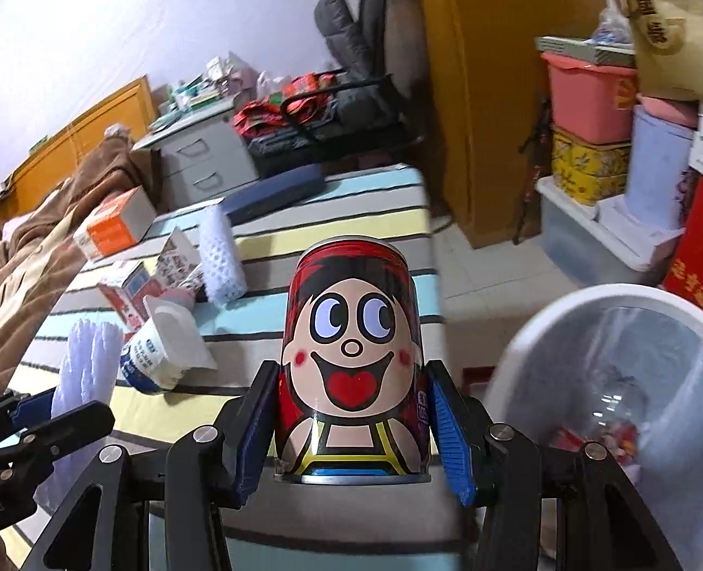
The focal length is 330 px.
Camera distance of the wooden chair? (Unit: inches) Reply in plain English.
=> No wooden chair in view, so I can't say.
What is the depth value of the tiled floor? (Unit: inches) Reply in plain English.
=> Close to 36.7 inches.
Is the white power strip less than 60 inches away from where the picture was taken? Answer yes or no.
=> There isn't a white power strip in this view.
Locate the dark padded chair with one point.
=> (356, 63)
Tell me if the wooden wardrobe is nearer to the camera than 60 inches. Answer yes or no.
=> yes
